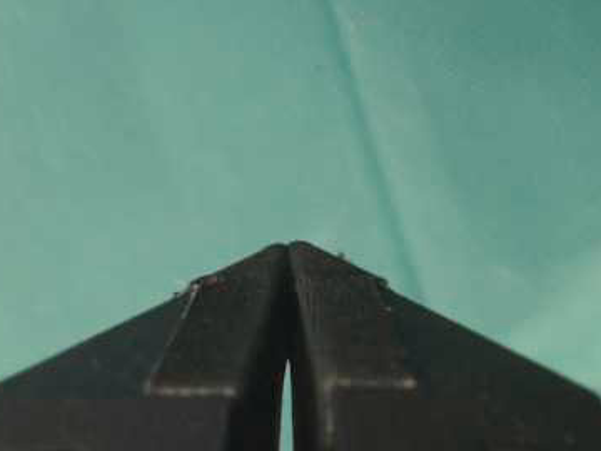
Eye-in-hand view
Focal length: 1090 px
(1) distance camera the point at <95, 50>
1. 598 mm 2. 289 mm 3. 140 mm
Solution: 2.
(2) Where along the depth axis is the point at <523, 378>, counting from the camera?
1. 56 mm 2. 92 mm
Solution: 2.
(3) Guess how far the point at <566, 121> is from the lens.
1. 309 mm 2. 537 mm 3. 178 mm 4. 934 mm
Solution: 1.
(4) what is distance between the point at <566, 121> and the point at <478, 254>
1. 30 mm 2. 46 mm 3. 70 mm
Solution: 2.
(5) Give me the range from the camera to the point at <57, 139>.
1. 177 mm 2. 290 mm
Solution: 2.
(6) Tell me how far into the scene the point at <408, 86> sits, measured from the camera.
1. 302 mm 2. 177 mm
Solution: 1.
